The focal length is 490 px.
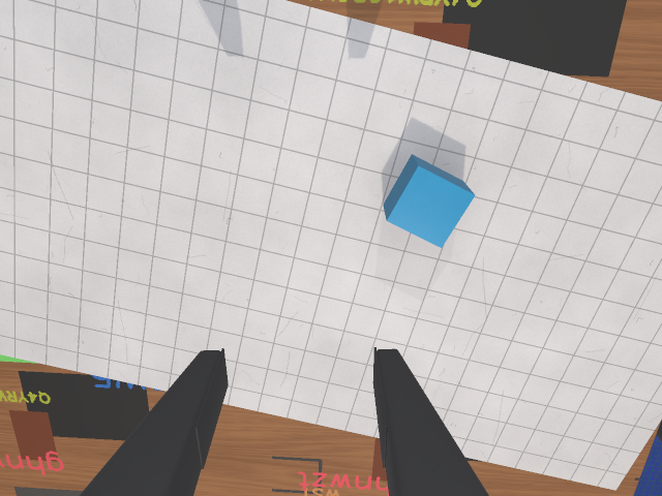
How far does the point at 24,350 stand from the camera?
28.8 centimetres

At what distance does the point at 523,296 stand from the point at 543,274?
0.60 inches

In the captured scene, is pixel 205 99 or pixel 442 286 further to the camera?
pixel 442 286

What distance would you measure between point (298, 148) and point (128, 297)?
0.416 ft

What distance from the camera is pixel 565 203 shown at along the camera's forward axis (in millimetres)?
242

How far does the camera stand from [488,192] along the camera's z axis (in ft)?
0.792

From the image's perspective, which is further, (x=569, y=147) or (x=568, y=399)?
(x=568, y=399)

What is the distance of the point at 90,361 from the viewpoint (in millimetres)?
289

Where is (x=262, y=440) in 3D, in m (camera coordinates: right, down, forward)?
(-0.043, 0.121, 0.307)

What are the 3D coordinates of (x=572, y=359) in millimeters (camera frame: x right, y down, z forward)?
(136, 62, 276)

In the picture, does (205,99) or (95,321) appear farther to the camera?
(95,321)

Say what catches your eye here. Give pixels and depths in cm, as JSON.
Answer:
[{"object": "block", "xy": [427, 202], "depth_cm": 21.8}]

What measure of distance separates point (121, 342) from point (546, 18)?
0.273 meters

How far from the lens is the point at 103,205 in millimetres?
251

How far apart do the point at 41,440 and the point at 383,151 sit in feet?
0.922

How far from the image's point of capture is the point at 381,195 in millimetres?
244

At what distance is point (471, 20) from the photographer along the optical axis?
0.213 m

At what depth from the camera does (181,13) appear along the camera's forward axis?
0.710 feet
